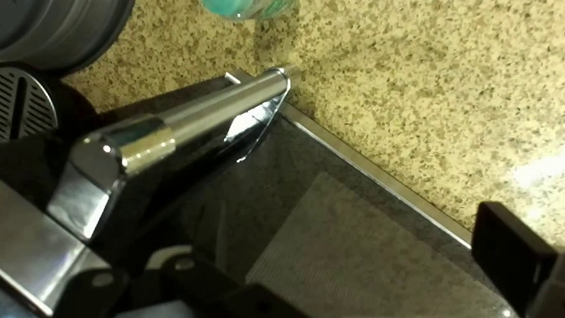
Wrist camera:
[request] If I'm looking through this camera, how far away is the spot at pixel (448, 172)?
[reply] Approximately 14.4 in.
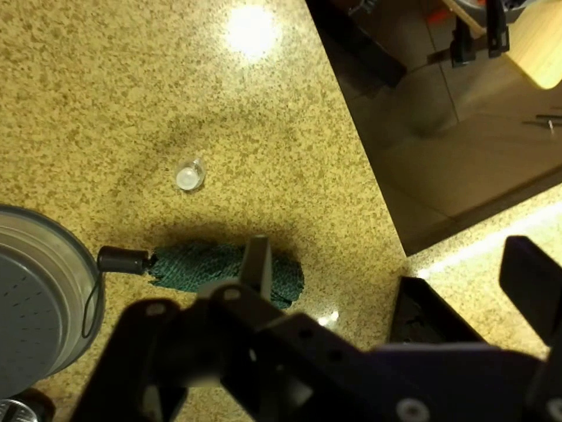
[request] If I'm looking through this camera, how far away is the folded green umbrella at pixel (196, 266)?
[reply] Approximately 22.6 in.
